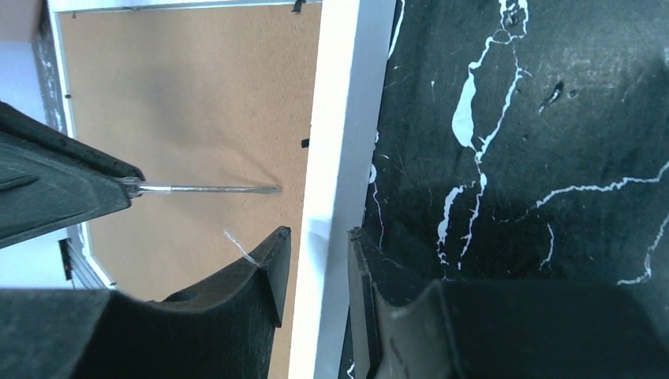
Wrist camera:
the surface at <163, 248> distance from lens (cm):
30.2
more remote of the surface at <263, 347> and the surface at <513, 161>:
surface at <513, 161>
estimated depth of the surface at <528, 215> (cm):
12.3
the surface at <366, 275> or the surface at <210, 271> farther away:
surface at <210, 271>
